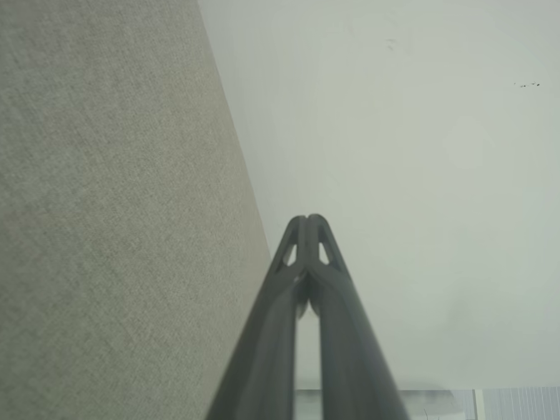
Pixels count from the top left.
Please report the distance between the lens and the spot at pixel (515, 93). About 51.6cm.
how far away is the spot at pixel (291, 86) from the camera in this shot About 57.6cm.
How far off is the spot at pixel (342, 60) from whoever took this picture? About 53.6cm.
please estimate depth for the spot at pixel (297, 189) About 70.6cm.
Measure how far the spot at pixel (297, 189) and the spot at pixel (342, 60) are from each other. About 28.9cm.
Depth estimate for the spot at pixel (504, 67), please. About 49.5cm.
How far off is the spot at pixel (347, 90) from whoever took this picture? About 56.3cm.
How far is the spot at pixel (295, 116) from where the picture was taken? About 60.8cm.
